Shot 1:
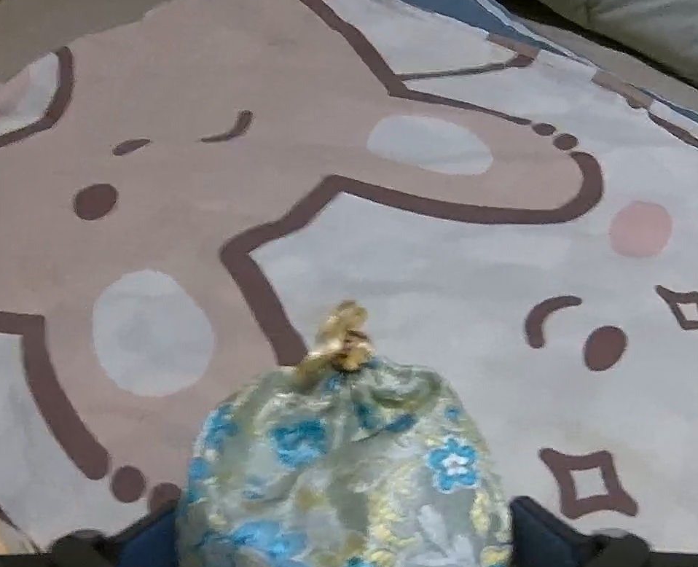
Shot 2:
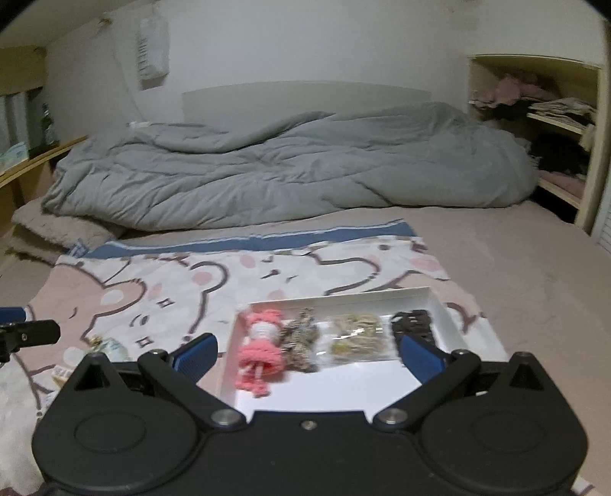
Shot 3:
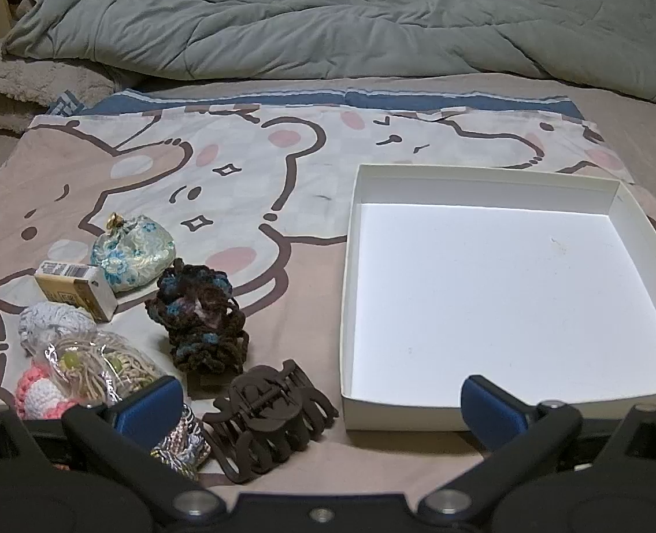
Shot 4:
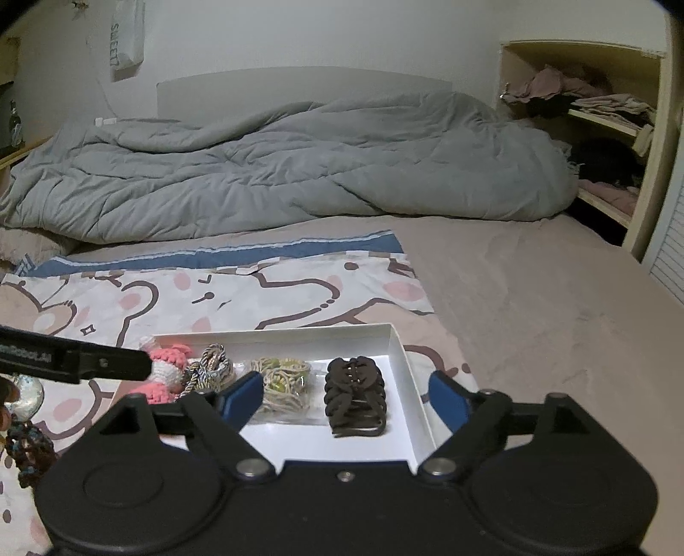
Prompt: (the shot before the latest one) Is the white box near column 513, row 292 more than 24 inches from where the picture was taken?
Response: no

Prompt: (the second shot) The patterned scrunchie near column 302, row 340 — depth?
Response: Around 15.0 inches.

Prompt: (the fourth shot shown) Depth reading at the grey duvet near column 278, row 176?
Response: 28.2 inches from the camera.

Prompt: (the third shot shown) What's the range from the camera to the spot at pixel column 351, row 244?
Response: I'd estimate 14.5 inches.

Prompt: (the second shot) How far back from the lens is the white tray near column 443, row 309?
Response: About 15.8 inches from the camera.

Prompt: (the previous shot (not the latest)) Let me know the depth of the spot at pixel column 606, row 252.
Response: Estimated at 15.8 inches.

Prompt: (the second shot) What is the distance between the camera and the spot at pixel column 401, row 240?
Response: The spot at pixel column 401, row 240 sits about 25.1 inches away.

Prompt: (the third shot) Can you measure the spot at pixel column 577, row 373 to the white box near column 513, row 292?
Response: Looks like 3.9 inches.

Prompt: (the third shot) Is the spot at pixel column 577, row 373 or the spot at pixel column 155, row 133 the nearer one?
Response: Pretty sure it's the spot at pixel column 577, row 373.

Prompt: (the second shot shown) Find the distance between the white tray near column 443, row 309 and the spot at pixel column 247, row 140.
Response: About 36.9 inches.

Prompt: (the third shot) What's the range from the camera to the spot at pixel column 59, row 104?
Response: 25.8 inches from the camera.

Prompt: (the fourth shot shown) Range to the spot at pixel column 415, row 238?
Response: Somewhere near 26.5 inches.

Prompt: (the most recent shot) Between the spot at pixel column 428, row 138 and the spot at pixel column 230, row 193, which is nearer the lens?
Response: The spot at pixel column 230, row 193 is closest.

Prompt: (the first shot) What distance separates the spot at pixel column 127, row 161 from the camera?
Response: I'd estimate 10.8 inches.

